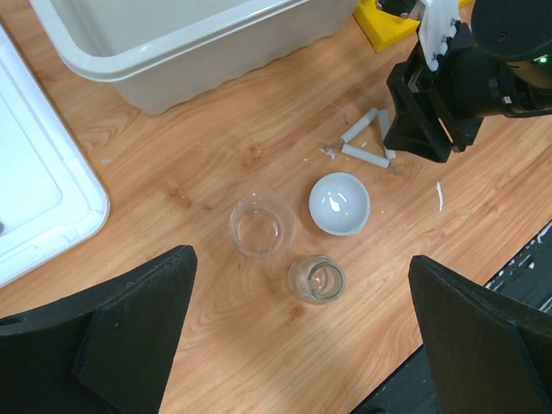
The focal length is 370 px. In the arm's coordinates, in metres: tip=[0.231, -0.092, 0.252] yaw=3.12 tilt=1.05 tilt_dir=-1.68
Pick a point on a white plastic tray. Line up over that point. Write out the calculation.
White plastic tray: at (9, 168)
Where the gripper would land: (268, 267)
Gap right in the image: about -0.252 m
Gap up in the image: about 0.088 m
Image right, in the arm's axes = (cos(yaw), sin(yaw)) = (cos(3.12), sin(3.12)) = (-1.000, 0.022)
Image up, in the arm's axes = (-sin(yaw), cos(yaw)) = (-0.022, -1.000)
Move = gap right * image right + gap up * image up = -0.252 * (-1.000, 0.022) + 0.088 * (-0.022, -1.000) = (0.250, -0.094) m
Goal = tip + move = (0.231, -0.092) + (0.250, -0.094) = (0.481, -0.186) m
Length of the move = sqrt(0.250^2 + (-0.094)^2) = 0.267 m
Lined up already (within 0.02 m)? 0.267 >= 0.02, so no
